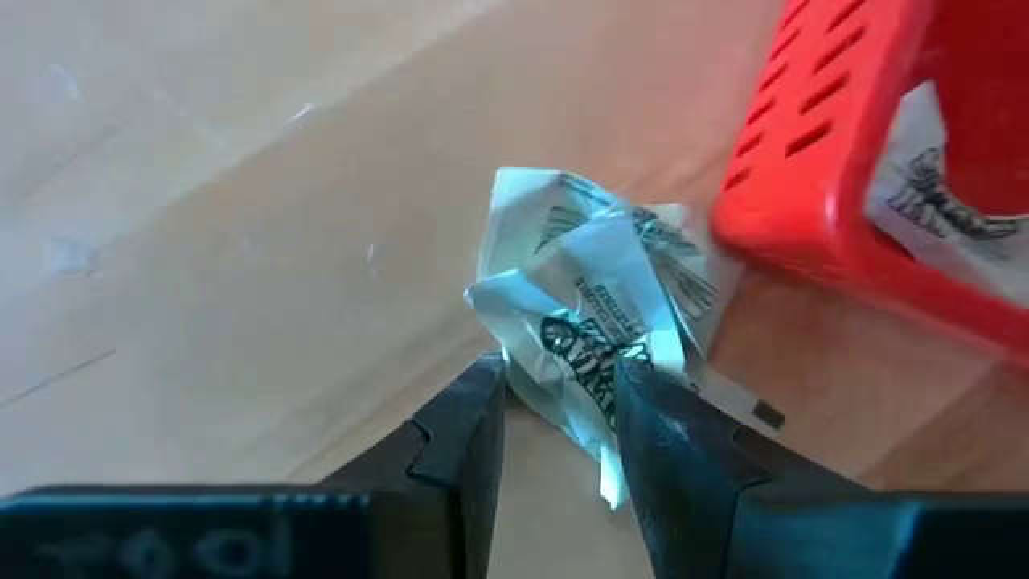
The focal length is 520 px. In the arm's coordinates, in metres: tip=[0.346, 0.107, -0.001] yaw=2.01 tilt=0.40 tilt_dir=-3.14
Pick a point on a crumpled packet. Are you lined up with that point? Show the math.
Crumpled packet: pixel (587, 298)
Going straight down, the gripper lands at: (566, 385)
Error right in the picture ≈ 0.000 m
Error up in the picture ≈ 0.017 m
Picture right, in the arm's axes = (cos(yaw), sin(yaw)) = (cos(2.01), sin(2.01)) = (-0.425, 0.905)
Picture up, in the arm's axes = (-sin(yaw), cos(yaw)) = (-0.905, -0.425)
Move = error right · picture right + error up · picture up = 0.000 · (-0.425, 0.905) + 0.017 · (-0.905, -0.425) = (-0.015, -0.007) m
Goal = tip + move = (0.346, 0.107) + (-0.015, -0.007) = (0.331, 0.100) m
Length of the move = √((-0.015)² + (-0.007)²) = 0.017 m
Lined up (within 0.02 m)? 0.017 < 0.02, so yes
